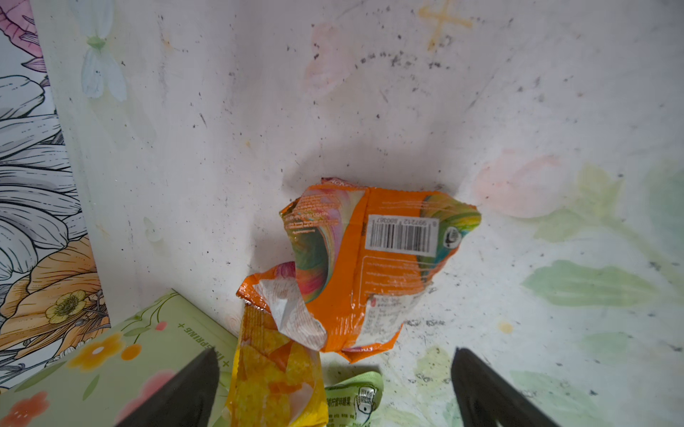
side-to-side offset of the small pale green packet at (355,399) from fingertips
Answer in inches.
right: 0.8 in
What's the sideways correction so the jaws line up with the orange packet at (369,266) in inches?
right: 0.8 in
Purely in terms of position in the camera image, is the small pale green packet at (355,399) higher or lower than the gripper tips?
lower
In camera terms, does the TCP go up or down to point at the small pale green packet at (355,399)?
down
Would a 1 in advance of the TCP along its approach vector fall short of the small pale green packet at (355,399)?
yes
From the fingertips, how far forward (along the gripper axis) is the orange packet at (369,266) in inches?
1.6 in
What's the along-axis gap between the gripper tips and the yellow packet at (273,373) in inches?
1.9 in
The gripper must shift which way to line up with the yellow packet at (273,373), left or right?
left
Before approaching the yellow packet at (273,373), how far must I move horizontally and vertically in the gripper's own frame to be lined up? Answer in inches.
left: 1.7 in; down: 3.0 in
